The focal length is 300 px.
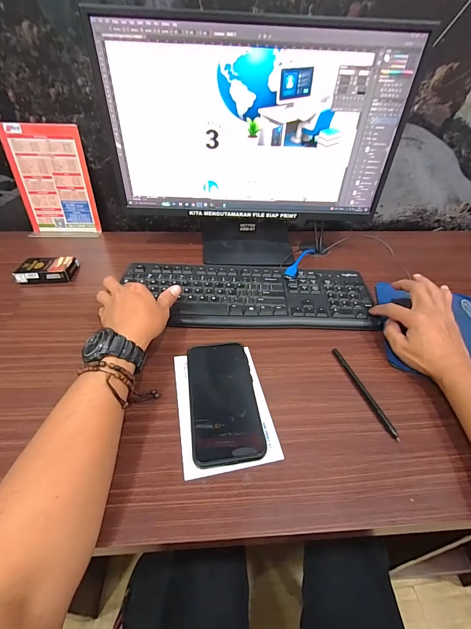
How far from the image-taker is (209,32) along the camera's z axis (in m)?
0.425

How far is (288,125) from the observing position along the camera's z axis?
0.501m

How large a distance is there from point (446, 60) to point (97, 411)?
81.5 cm

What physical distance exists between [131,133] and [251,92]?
0.211 metres

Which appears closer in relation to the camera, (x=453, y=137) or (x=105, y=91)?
(x=105, y=91)

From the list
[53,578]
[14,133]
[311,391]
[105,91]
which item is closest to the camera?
[53,578]

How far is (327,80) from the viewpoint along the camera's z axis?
463 millimetres

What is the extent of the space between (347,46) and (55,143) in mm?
548

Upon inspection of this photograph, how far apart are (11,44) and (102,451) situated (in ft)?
2.213

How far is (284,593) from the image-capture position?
2.598 ft

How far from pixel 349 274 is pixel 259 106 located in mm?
325

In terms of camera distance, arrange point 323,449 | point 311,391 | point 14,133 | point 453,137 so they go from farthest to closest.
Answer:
point 453,137 → point 14,133 → point 311,391 → point 323,449

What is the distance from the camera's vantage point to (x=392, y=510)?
11.53 inches

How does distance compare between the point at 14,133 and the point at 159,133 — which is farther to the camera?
the point at 14,133

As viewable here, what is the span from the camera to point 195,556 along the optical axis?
1.520 feet

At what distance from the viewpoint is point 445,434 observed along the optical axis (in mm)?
352

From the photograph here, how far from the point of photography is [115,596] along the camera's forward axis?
787mm

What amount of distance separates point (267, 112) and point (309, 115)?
0.070m

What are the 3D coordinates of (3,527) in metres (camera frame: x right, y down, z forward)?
(-0.164, 0.150, 0.210)

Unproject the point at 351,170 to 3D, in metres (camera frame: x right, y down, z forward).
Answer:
(0.214, -0.265, 0.548)

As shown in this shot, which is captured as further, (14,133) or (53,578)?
(14,133)

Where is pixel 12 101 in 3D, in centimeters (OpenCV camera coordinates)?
(-41.4, -39.4, 55.2)

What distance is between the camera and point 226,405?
1.157 ft
